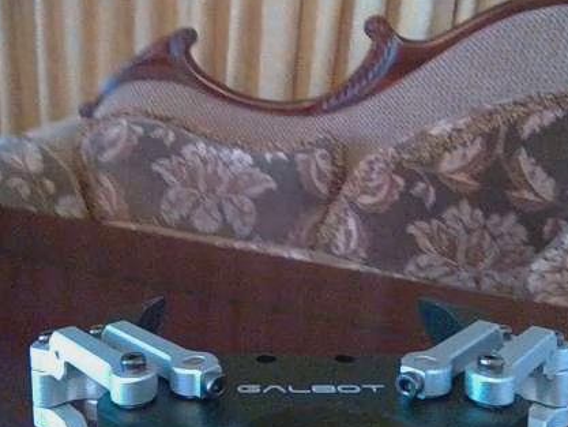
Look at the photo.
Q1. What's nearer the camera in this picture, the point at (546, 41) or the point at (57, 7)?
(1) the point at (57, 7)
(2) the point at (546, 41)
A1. 2

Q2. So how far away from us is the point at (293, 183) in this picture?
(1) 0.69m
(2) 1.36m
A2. 2

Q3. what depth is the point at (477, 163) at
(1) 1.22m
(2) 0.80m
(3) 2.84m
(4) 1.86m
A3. 1

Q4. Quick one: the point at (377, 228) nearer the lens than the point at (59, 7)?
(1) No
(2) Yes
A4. 2

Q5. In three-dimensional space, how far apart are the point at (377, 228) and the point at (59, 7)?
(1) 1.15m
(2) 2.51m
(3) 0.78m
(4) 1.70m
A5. 4

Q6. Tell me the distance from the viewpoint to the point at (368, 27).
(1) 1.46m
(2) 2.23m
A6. 1

